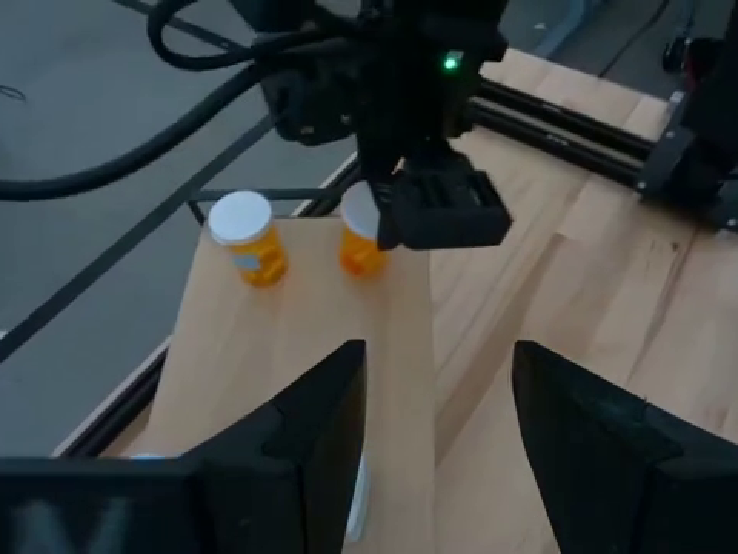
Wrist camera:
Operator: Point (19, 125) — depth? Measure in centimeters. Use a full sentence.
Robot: Looking through the camera, point (19, 125) is about 215.3 centimeters away.
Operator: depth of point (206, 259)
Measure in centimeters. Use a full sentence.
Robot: From where the picture was taken, point (206, 259) is about 42.3 centimeters away.
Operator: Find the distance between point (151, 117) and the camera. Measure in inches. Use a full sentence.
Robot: From where the picture was taken, point (151, 117) is about 83.6 inches away.
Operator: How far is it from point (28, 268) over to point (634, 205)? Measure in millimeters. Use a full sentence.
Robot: From point (28, 268) to point (634, 205) it is 1848 millimeters.
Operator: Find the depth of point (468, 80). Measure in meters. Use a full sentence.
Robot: Relative to the camera, point (468, 80) sits at a depth of 0.245 meters.
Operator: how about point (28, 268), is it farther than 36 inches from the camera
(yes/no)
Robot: Yes
